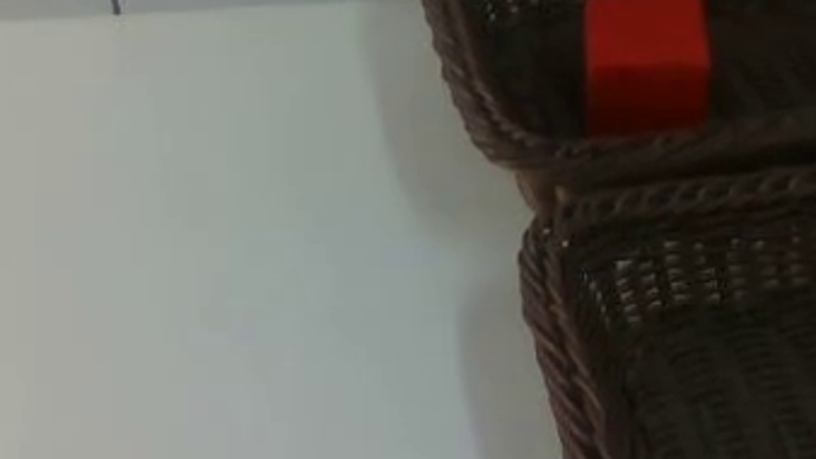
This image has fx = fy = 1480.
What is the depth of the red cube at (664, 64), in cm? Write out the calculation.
True size ≈ 5.0 cm
Edge pixels: (585, 64), (708, 64)
Size in the image = 708 − 585 = 123 px
Distance from the camera = focal length × true size ÷ size in the image = 1480 × 5.0 ÷ 123 = 60.2 cm
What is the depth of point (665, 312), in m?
0.566
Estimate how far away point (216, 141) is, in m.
0.672
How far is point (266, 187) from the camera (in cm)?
64.9
